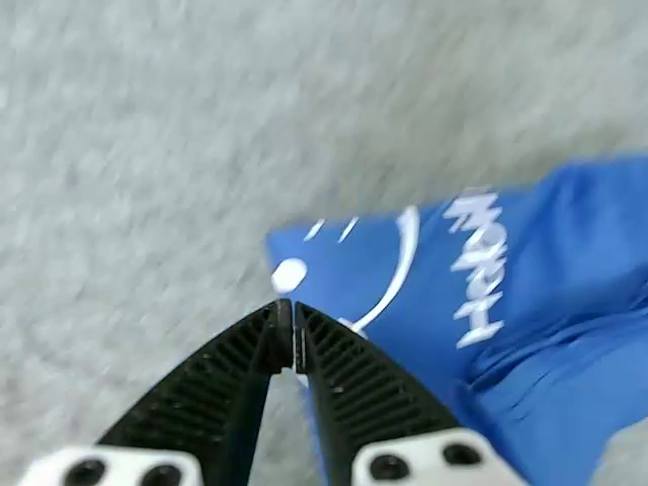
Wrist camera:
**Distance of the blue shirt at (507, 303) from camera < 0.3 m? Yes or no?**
Yes

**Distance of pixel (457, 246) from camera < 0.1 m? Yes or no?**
No

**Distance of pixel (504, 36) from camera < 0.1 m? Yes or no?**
No

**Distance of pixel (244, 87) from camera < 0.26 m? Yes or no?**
Yes

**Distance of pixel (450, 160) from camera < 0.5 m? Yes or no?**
Yes

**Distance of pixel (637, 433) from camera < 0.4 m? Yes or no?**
Yes

